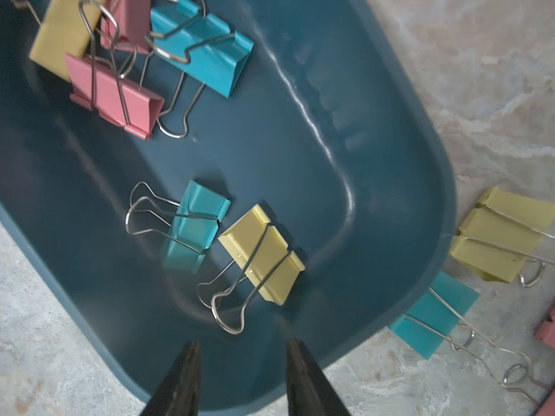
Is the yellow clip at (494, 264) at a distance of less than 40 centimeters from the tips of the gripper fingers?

Yes.

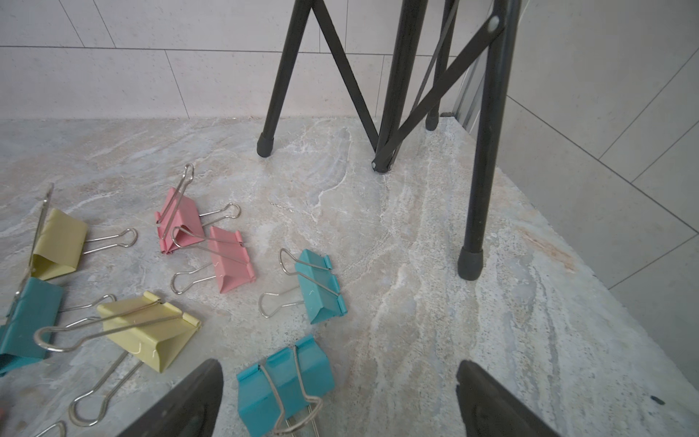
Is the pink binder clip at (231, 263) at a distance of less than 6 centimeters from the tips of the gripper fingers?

No.

